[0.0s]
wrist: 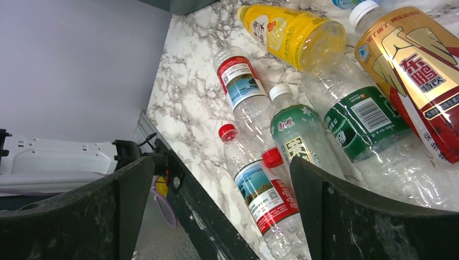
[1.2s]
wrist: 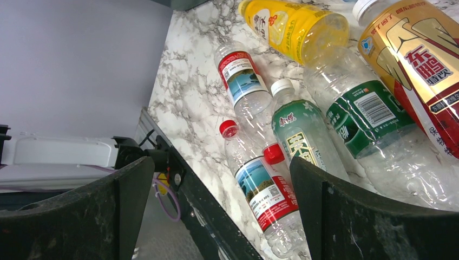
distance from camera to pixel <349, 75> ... 24.5 cm
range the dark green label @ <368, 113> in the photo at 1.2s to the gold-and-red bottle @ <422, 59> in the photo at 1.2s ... 5.7 cm
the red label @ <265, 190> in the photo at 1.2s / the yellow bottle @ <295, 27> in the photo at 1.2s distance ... 20.5 cm
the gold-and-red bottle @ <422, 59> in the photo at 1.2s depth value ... 18.4 cm
